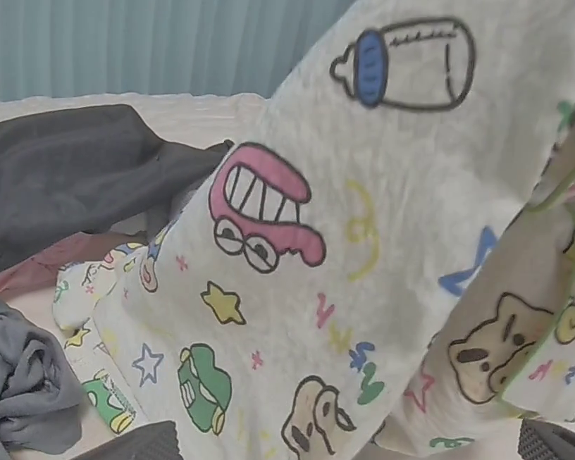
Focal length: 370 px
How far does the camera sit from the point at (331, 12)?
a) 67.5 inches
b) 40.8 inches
a
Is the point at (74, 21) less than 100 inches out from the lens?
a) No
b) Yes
b
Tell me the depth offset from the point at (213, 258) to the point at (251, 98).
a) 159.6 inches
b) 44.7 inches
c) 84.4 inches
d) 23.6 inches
b
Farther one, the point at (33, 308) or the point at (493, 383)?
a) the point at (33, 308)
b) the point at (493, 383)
a
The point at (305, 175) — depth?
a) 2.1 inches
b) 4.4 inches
b
